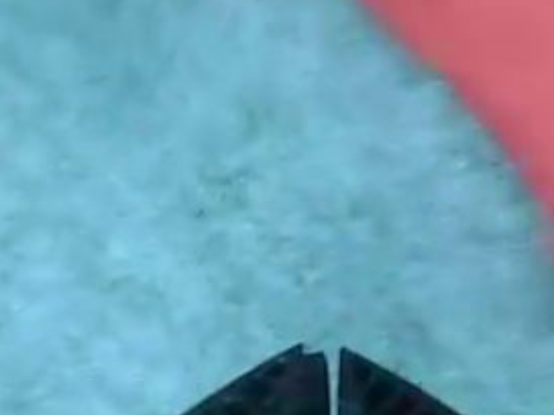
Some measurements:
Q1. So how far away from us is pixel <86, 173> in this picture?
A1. Roughly 17.8 cm

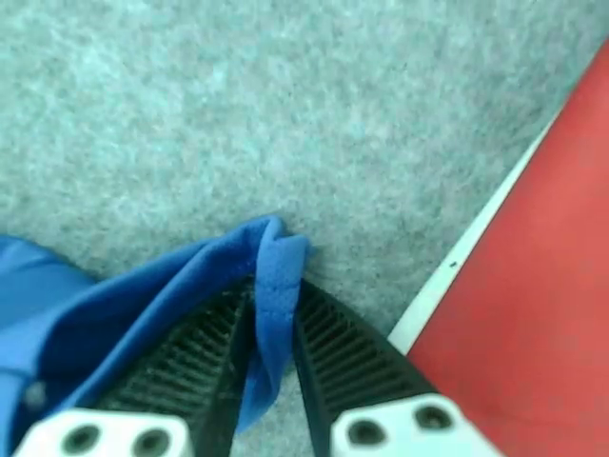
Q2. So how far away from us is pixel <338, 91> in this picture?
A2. Roughly 10.4 cm

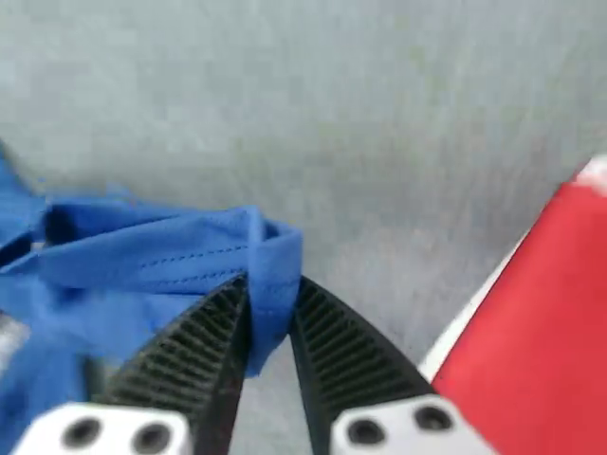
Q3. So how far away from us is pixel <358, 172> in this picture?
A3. Roughly 20.0 cm

